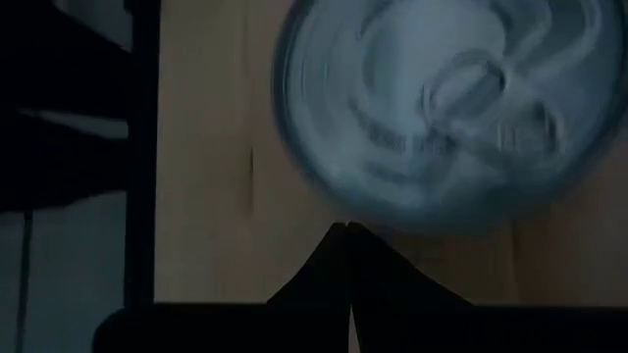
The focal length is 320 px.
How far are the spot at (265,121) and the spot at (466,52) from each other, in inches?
That's roughly 3.2 inches.
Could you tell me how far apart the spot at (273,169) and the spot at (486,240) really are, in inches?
roughly 3.2 inches
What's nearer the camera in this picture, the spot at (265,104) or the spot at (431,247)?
Pretty sure it's the spot at (431,247).
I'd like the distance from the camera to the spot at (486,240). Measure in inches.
Approximately 3.9 inches.
